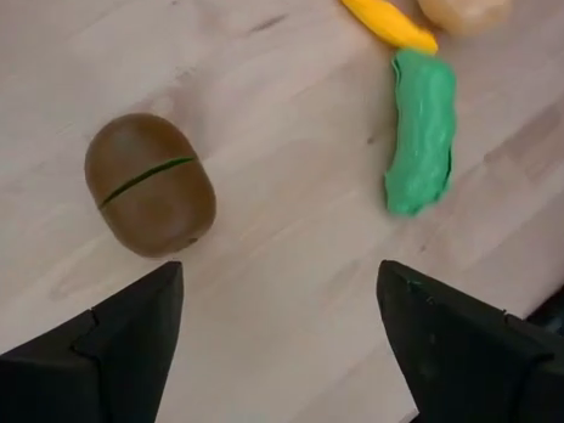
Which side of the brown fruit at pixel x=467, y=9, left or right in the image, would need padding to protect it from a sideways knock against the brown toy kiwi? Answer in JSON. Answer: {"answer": "left"}
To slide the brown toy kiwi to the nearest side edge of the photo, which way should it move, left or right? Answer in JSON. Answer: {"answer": "left"}
